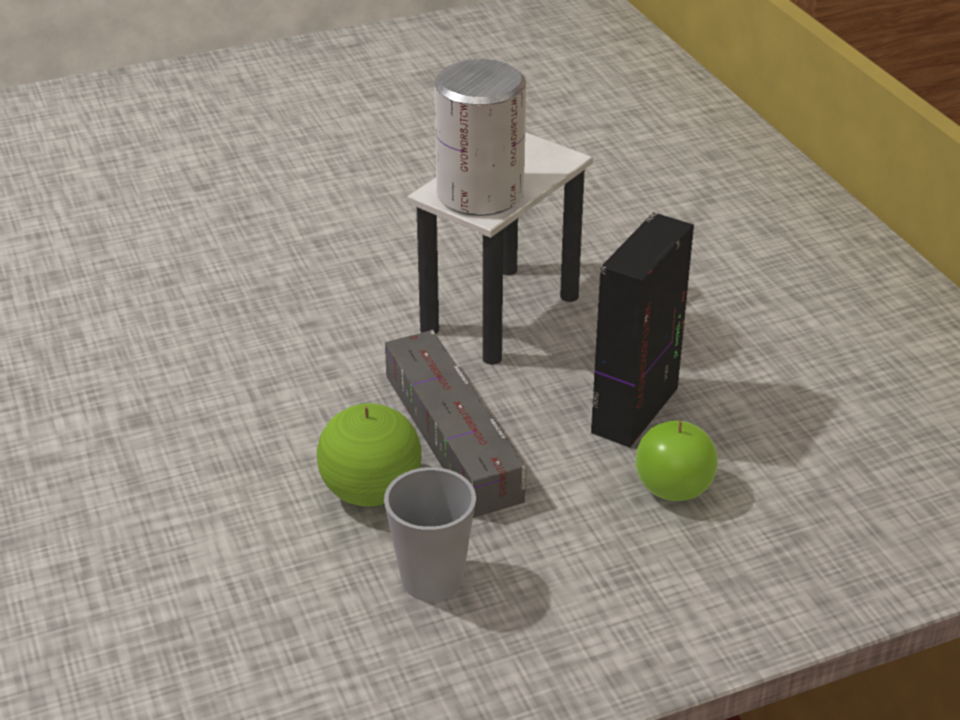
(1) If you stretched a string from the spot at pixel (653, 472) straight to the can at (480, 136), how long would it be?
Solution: Approximately 0.30 m
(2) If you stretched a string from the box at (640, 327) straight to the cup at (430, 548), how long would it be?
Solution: Approximately 0.25 m
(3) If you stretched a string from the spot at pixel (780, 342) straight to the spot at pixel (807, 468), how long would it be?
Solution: Approximately 0.17 m
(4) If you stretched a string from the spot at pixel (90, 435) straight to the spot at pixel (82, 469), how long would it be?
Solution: Approximately 0.04 m
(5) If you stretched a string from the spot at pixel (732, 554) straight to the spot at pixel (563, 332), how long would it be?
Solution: Approximately 0.31 m
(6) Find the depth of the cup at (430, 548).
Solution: Approximately 1.09 m
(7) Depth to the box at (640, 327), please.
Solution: Approximately 1.19 m
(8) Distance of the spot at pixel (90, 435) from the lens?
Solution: Approximately 1.28 m
